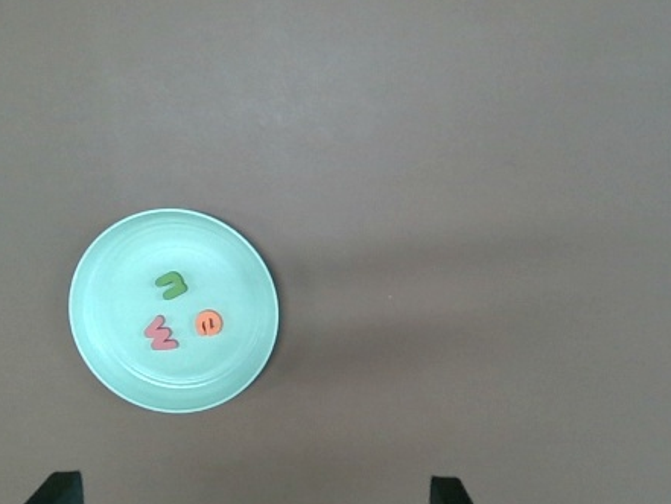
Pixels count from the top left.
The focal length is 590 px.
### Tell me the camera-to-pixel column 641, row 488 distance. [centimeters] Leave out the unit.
60.5

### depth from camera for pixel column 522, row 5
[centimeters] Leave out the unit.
53.9

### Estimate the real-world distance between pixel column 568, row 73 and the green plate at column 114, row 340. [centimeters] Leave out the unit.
49.2

